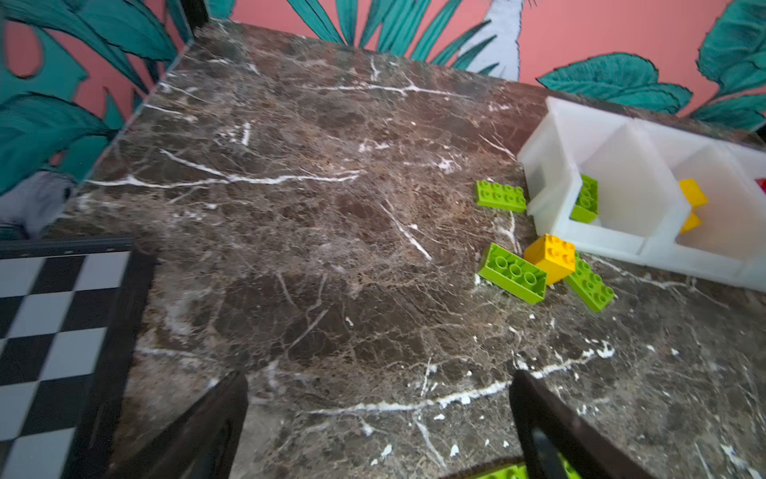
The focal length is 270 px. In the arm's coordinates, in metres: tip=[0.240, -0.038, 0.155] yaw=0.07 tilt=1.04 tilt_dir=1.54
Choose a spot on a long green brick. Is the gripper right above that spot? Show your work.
Long green brick: pixel (583, 280)
Where the gripper would land: (342, 402)
Offset right in the image ≈ 0.264 m
Offset up in the image ≈ 0.110 m
Image right, in the arm's axes = (cos(yaw), sin(yaw)) = (cos(0.07), sin(0.07)) = (0.998, 0.070)
Image up, in the arm's axes = (-sin(yaw), cos(yaw)) = (-0.070, 0.998)
Move = offset right × image right + offset up × image up = 0.264 × (0.998, 0.070) + 0.110 × (-0.070, 0.998) = (0.256, 0.128) m
New position = tip + move = (0.240, -0.038) + (0.256, 0.128) = (0.496, 0.090) m
Distance to move = √(0.256² + 0.128²) = 0.286 m
Lined up (within 0.02 m)? 0.286 ≥ 0.02, so no
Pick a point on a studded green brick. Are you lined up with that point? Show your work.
Studded green brick: pixel (496, 195)
Where the gripper would land: (342, 402)
Offset right in the image ≈ 0.181 m
Offset up in the image ≈ 0.211 m
Image right, in the arm's axes = (cos(yaw), sin(yaw)) = (cos(0.07), sin(0.07)) = (0.998, 0.070)
Image up, in the arm's axes = (-sin(yaw), cos(yaw)) = (-0.070, 0.998)
Move = offset right × image right + offset up × image up = 0.181 × (0.998, 0.070) + 0.211 × (-0.070, 0.998) = (0.166, 0.223) m
New position = tip + move = (0.240, -0.038) + (0.166, 0.223) = (0.406, 0.185) m
Distance to move = √(0.166² + 0.223²) = 0.278 m
Lined up (within 0.02 m)? 0.278 ≥ 0.02, so no
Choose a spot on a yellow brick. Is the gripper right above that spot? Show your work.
Yellow brick: pixel (549, 253)
Where the gripper would land: (342, 402)
Offset right in the image ≈ 0.201 m
Offset up in the image ≈ 0.121 m
Image right, in the arm's axes = (cos(yaw), sin(yaw)) = (cos(0.07), sin(0.07)) = (0.998, 0.070)
Image up, in the arm's axes = (-sin(yaw), cos(yaw)) = (-0.070, 0.998)
Move = offset right × image right + offset up × image up = 0.201 × (0.998, 0.070) + 0.121 × (-0.070, 0.998) = (0.192, 0.135) m
New position = tip + move = (0.240, -0.038) + (0.192, 0.135) = (0.432, 0.097) m
Distance to move = √(0.192² + 0.135²) = 0.235 m
Lined up (within 0.02 m)? 0.235 ≥ 0.02, so no
